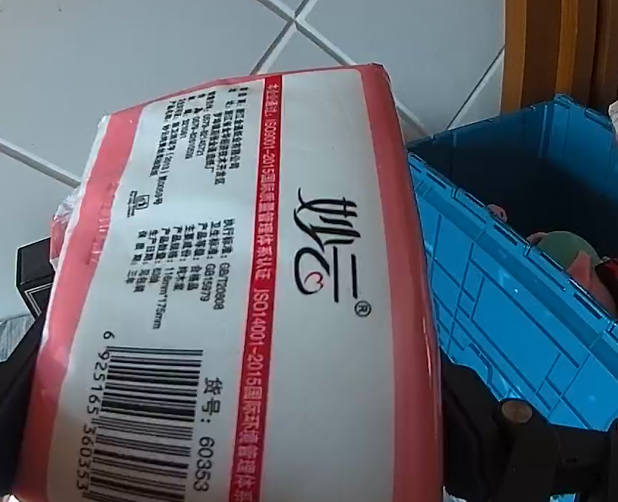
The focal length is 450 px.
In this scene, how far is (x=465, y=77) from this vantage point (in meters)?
0.851

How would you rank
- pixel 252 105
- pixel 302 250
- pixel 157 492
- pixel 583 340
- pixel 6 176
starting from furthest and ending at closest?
pixel 6 176, pixel 583 340, pixel 252 105, pixel 302 250, pixel 157 492

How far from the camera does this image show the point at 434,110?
2.851ft

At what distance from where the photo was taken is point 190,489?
0.068 m

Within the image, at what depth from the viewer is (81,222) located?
0.322 feet

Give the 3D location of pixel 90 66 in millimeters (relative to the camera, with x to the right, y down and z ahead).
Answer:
(-320, -274, 572)

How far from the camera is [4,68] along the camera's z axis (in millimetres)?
514

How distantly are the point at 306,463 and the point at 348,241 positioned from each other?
4.2 cm

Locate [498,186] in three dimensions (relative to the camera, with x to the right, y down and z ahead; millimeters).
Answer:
(325, -100, 715)

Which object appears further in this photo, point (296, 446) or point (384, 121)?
point (384, 121)

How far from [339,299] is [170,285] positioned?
3.4cm

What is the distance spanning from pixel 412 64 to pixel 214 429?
83.5 centimetres

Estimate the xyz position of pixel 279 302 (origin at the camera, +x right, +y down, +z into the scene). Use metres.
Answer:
(-0.005, 0.010, 0.084)

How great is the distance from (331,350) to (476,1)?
0.911 metres

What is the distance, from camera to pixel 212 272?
3.46 inches

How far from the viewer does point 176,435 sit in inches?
2.87

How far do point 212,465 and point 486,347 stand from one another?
1.547ft

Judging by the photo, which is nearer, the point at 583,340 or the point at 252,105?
the point at 252,105

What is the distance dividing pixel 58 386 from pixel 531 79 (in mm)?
929

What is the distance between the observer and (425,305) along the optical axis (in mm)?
82

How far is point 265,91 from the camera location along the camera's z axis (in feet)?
0.361

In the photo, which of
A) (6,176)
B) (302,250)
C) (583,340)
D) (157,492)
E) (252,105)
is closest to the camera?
(157,492)
